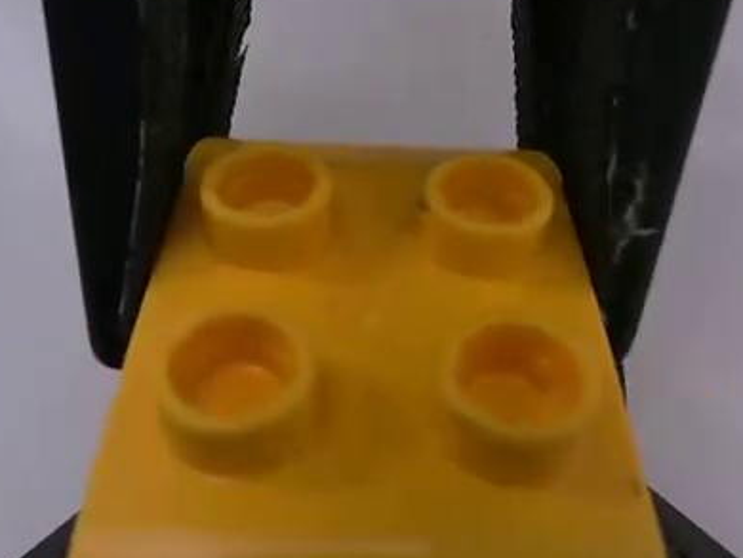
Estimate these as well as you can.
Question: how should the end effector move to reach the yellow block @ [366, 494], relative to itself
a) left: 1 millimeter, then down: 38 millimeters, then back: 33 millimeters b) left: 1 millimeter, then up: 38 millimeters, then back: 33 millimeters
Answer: b

